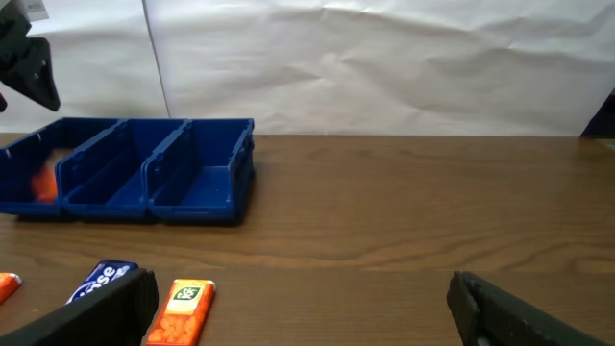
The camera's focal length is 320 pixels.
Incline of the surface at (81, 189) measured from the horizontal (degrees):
83
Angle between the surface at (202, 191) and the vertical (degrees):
90
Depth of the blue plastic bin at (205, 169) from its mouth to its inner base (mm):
79
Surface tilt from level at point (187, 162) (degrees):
89
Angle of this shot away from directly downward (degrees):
60
